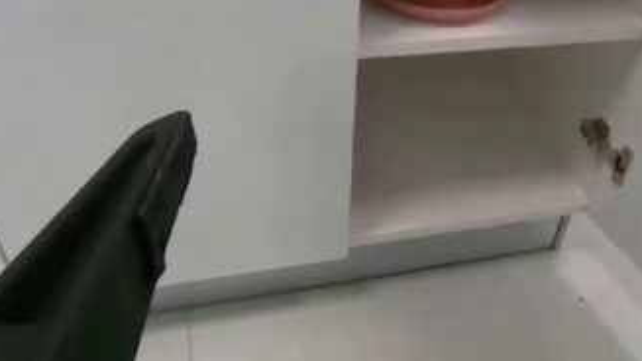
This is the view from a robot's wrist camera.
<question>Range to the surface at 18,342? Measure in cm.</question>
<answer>8.1</answer>
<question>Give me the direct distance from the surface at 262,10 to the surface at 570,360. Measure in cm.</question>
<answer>58.9</answer>
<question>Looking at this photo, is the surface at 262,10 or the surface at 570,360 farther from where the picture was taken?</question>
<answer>surface at 570,360</answer>
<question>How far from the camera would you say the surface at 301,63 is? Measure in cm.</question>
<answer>62.8</answer>
